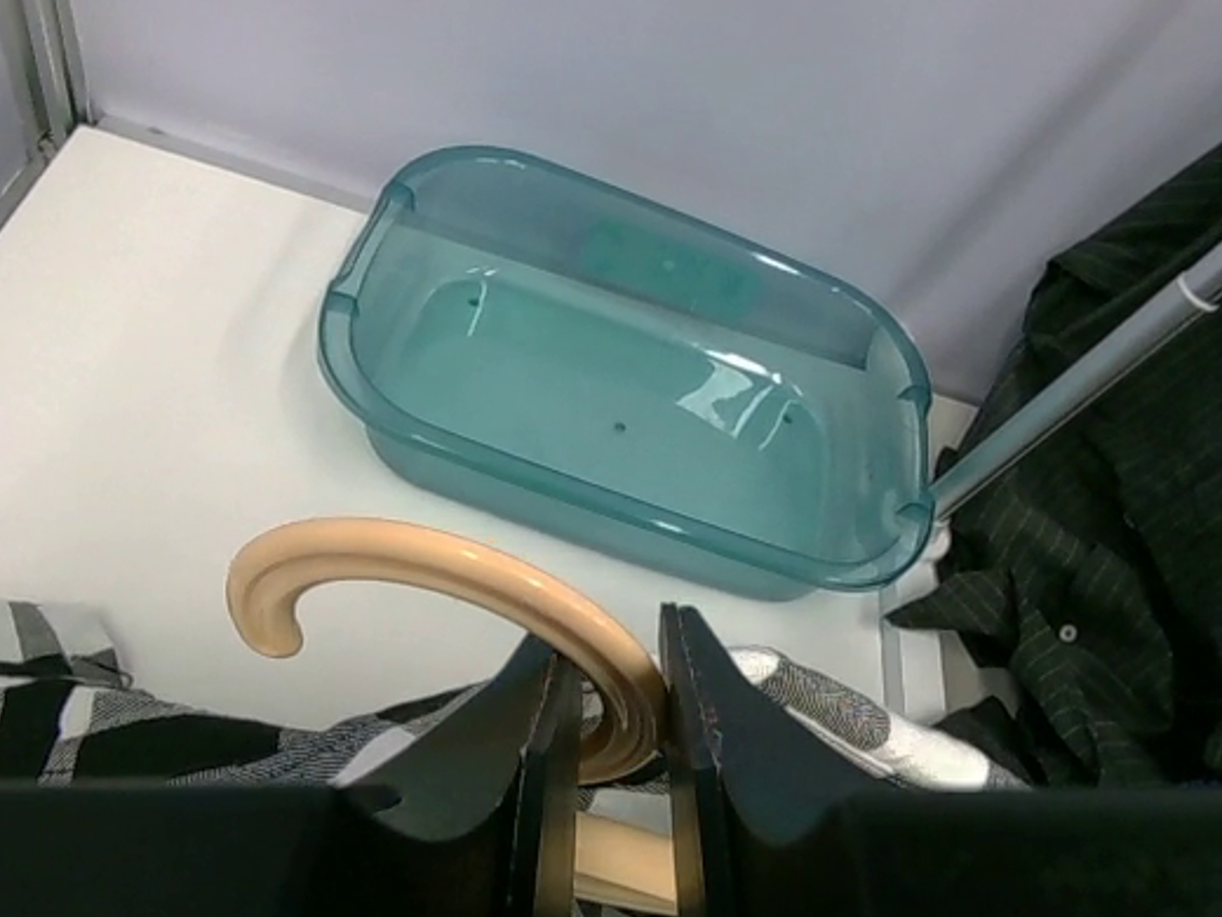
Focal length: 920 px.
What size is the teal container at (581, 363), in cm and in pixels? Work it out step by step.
True size ≈ 36.4 cm
Opposite edges: (340, 270), (927, 488)
Size in pixels = √((927 - 340)² + (488 - 270)²) = 626 px
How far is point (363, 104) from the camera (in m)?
0.598
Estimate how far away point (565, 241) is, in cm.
63.2
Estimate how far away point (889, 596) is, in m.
0.598
